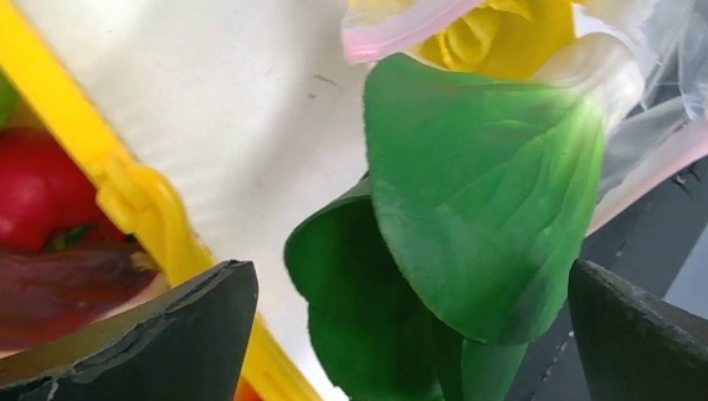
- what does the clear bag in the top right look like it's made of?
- it looks like thin, see-through plastic.
- How far away does pixel <480, 134> sit from the point where this was shot, in centimetres? Roughly is fine.
- Approximately 13 cm.
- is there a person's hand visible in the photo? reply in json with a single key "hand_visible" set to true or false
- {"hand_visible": false}
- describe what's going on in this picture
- a leafy green vegetable, possibly a toy one, is in the middle of the view over a white surface, with two dark gripper fingers on either side near the bottom. a clear plastic bag with pink edging and something yellow sits at the top right. on the left, a yellow rim separates off some red and purplish-brown items.
- distance from camera to pixel <35, 188>, in centimetres? Roughly is fine.
- Approximately 25 cm.
